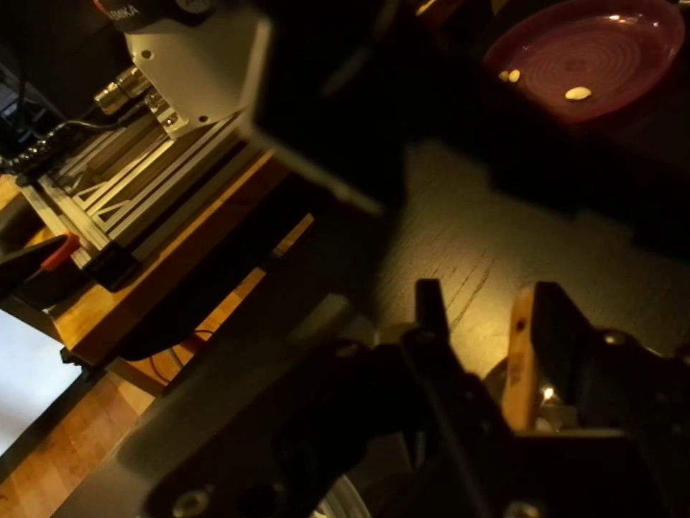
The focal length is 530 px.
distance from camera to the surface at (374, 239): 49 cm.
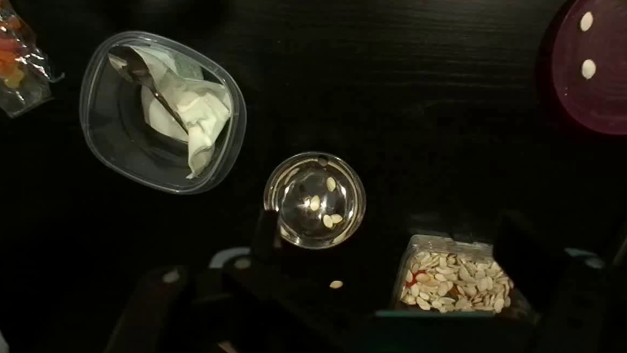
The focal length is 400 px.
distance from camera to the surface at (0, 51): 47 cm.
